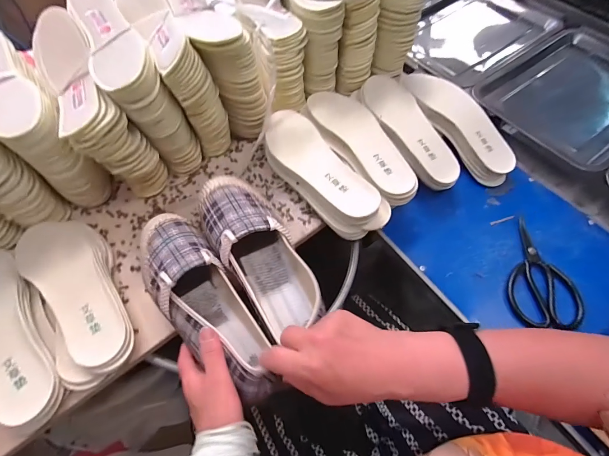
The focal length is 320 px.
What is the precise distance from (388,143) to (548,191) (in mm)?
299

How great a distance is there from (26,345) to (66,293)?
7.1 cm

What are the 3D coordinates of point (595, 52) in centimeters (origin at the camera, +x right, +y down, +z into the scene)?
(64.7, -39.1, 70.9)

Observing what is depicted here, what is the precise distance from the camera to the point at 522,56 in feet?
2.397

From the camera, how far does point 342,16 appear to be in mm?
518

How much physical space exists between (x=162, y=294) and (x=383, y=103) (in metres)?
0.482

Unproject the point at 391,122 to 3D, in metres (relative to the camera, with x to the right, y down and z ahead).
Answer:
(0.153, -0.186, 0.561)

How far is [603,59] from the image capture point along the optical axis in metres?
0.705

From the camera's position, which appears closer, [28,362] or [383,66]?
[28,362]

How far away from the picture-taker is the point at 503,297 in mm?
476

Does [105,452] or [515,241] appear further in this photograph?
[105,452]

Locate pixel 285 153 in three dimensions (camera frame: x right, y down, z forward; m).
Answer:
(-0.031, -0.120, 0.509)

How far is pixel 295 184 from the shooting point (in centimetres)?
51.9

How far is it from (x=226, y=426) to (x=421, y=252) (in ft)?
1.247

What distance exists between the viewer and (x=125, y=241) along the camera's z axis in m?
0.495

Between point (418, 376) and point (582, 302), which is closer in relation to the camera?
point (418, 376)

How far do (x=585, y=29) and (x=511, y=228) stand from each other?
546mm

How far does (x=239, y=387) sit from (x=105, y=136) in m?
0.333

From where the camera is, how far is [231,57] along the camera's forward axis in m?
0.433

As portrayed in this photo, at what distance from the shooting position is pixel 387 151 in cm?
51.6

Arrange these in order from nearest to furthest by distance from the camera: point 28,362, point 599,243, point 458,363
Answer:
point 458,363, point 28,362, point 599,243

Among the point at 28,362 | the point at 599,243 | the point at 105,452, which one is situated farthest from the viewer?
the point at 105,452

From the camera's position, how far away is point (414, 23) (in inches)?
22.02
